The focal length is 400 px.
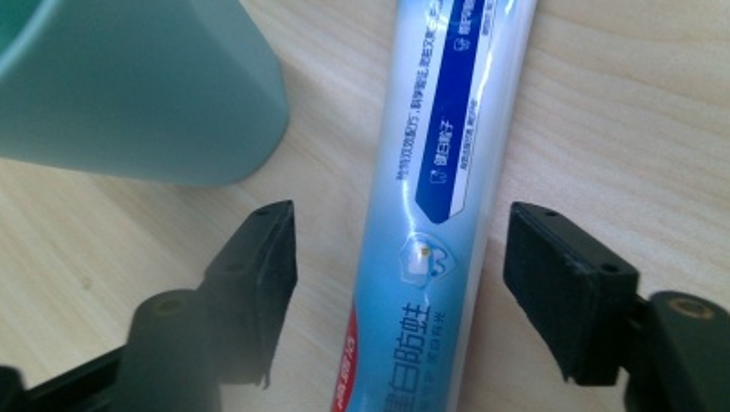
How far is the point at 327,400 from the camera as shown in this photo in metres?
0.147

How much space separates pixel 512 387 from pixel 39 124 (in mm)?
150

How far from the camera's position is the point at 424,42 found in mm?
132

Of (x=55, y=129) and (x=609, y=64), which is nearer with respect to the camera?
(x=55, y=129)

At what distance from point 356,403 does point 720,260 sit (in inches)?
4.67

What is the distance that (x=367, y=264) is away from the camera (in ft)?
0.391

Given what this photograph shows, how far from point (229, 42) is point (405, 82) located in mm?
56

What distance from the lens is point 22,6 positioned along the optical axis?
0.128 metres

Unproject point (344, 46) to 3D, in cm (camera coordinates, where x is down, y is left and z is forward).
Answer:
(-6.7, 0.9, 16.5)

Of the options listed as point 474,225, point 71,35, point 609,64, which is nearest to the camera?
point 71,35

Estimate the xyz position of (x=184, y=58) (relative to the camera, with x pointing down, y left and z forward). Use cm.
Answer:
(-3.8, 4.6, 10.0)

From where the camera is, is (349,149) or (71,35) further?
(349,149)

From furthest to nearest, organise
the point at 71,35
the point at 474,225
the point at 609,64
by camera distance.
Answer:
the point at 609,64
the point at 474,225
the point at 71,35

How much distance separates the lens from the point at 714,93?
0.417ft

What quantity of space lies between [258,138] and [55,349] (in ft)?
0.470

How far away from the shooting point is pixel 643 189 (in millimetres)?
129

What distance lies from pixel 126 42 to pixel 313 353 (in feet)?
0.386

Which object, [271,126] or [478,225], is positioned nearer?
[478,225]

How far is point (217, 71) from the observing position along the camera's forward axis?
0.373 feet

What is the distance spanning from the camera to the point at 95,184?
7.52 inches

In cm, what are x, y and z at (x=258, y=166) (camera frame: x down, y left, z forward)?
(-1.7, 4.5, 16.6)

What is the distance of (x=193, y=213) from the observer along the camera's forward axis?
0.569 ft

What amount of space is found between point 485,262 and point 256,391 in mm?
101
